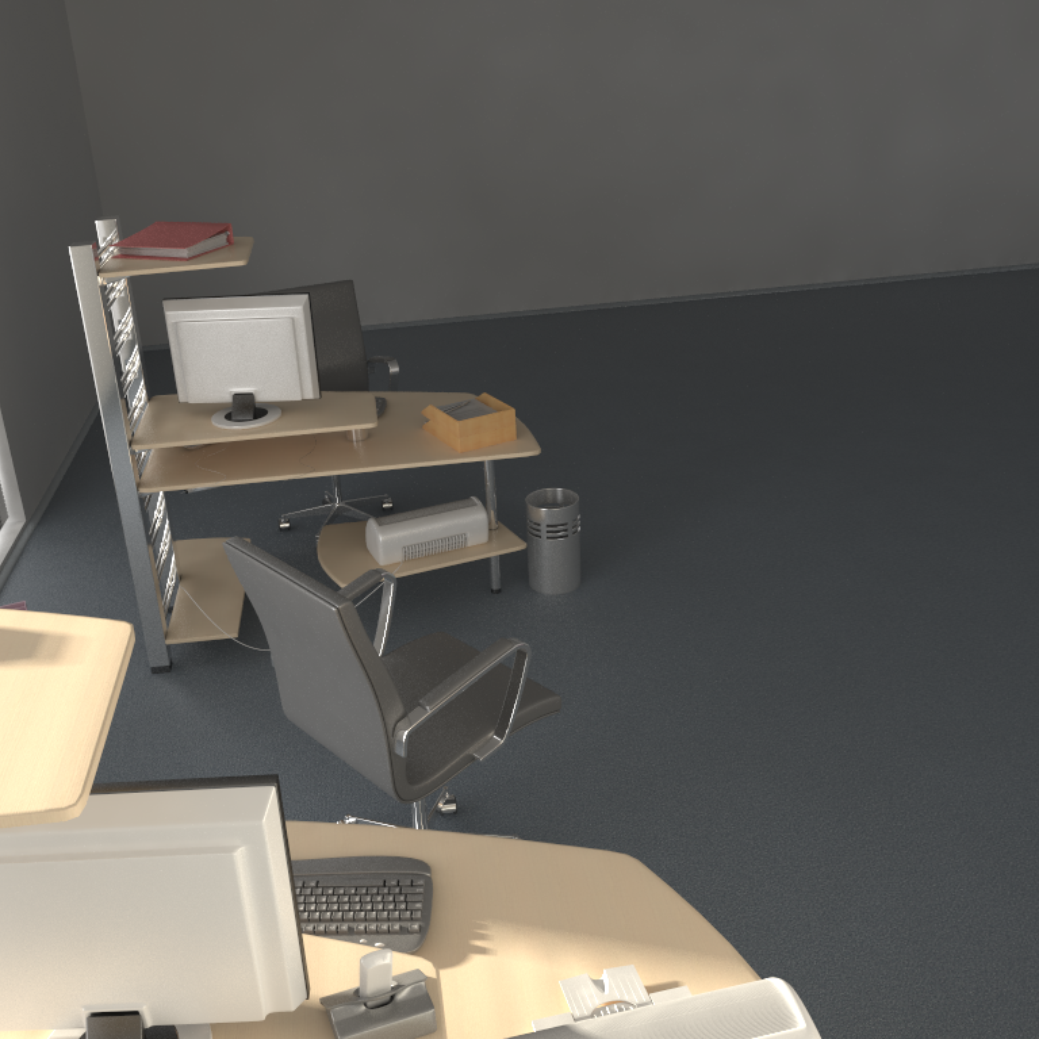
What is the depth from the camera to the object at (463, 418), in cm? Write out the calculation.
Edge pixels: (424, 429), (514, 410)
True size parallel to the image plane ~ 32.8 cm
Apparent size = sqrt((514 - 424)**2 + (429 - 410)**2) = 92 px
Focal length ~ 1200 px
Distance from the camera = focal length * true size / apparent size = 1200 * 32.8 / 92 = 427.8 cm
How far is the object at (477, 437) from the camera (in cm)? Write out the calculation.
Edge pixels: (424, 429), (516, 425)
True size parallel to the image plane ~ 33.2 cm
Apparent size = sqrt((516 - 424)**2 + (429 - 425)**2) = 92 px
Distance from the camera = focal length * true size / apparent size = 1200 * 33.2 / 92 = 433.0 cm
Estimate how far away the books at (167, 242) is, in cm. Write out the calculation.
Edge pixels: (121, 239), (233, 243)
True size parallel to the image plane ~ 37.4 cm
Apparent size = sqrt((233 - 121)**2 + (243 - 239)**2) = 112 px
Distance from the camera = focal length * true size / apparent size = 1200 * 37.4 / 112 = 400.7 cm
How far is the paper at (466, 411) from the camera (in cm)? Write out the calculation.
Edge pixels: (437, 408), (496, 412)
True size parallel to the image plane ~ 21.1 cm
Apparent size = sqrt((496 - 437)**2 + (412 - 408)**2) = 59 px
Distance from the camera = focal length * true size / apparent size = 1200 * 21.1 / 59 = 429.2 cm
